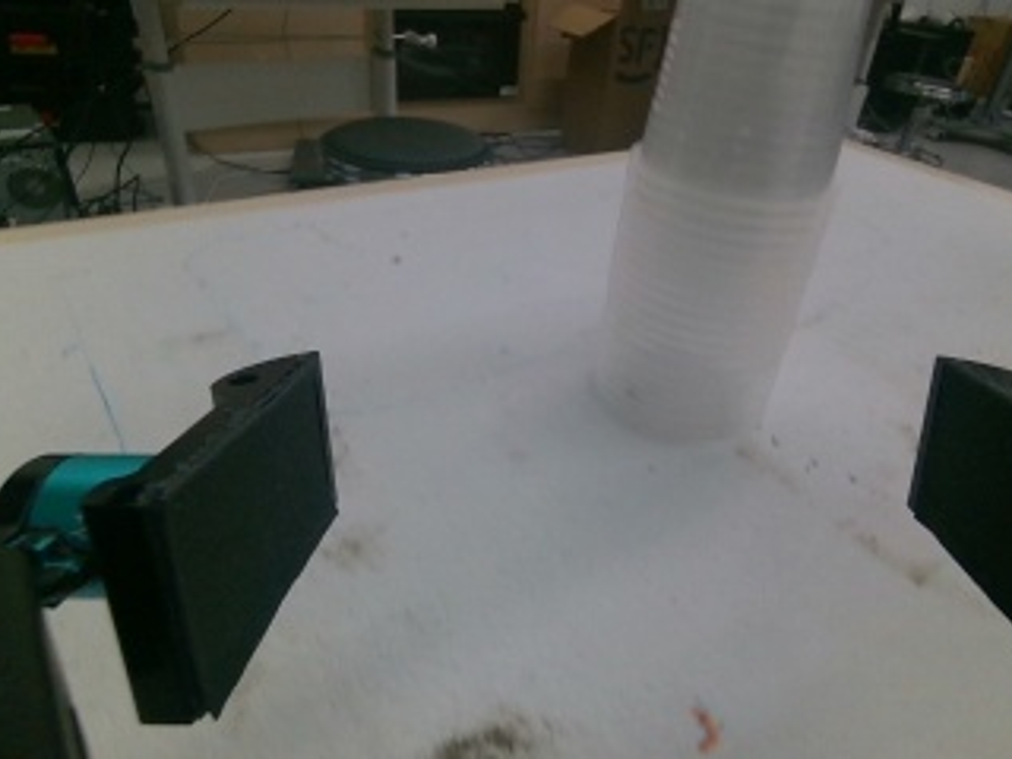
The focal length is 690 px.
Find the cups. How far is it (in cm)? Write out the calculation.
Pixel: (719, 238)
Edge pixels: (623, 191), (824, 231)
Size in pixels = sqrt((824 - 623)^2 + (231 - 191)^2) = 205 px
Real size: about 6.8 cm
Depth = focal length * real size / size in pixels = 690 * 6.8 / 205 = 22.9 cm
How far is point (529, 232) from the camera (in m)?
0.41
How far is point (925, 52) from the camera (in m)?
3.46
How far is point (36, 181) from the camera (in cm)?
130.5
